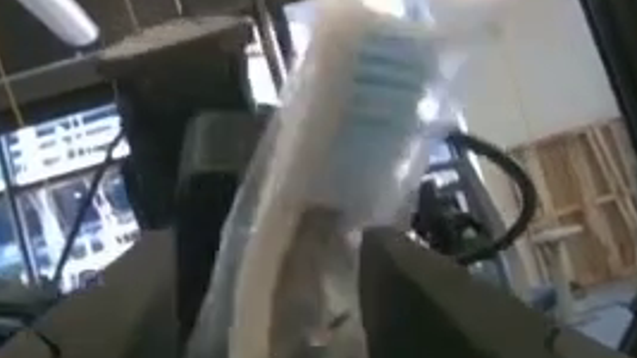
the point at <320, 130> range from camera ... 111mm
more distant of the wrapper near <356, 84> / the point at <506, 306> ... The wrapper near <356, 84>
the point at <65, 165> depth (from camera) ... 4333mm
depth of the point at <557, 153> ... 4403mm
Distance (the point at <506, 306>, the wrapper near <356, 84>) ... 38mm
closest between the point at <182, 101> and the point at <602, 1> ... The point at <182, 101>
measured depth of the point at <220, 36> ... 291mm
